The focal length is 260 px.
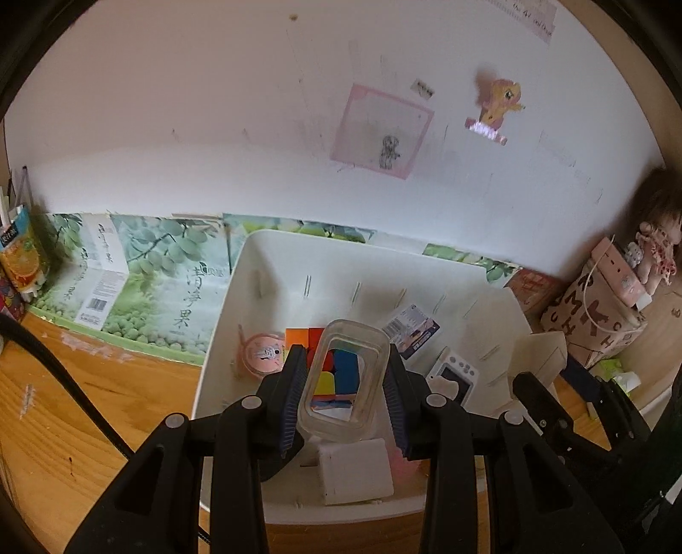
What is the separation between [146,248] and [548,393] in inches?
15.76

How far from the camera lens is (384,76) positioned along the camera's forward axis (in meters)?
0.154

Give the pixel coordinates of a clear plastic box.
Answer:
(343, 379)

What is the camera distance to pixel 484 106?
0.164 metres

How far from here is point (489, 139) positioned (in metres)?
0.188

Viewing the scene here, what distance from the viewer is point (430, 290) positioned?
1.043 feet

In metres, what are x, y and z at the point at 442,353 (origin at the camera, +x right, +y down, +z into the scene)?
(0.112, 0.076, 0.270)

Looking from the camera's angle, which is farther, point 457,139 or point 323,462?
point 457,139

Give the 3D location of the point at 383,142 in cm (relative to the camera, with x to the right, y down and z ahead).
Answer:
(3.6, -12.0, 19.6)

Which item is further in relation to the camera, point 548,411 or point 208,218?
point 208,218

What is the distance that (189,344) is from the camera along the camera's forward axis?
23.6 centimetres

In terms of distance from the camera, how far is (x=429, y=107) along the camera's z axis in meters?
0.172

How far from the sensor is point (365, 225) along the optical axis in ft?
0.838

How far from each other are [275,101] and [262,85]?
18mm

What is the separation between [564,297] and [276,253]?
1.544 ft

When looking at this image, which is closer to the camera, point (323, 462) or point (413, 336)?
point (323, 462)

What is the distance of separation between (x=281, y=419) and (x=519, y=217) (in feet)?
1.032

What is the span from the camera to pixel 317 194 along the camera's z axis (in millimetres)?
229

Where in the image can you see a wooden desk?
(60, 426)

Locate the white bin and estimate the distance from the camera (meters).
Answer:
[239,277], 0.216 meters

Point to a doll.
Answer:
(652, 239)
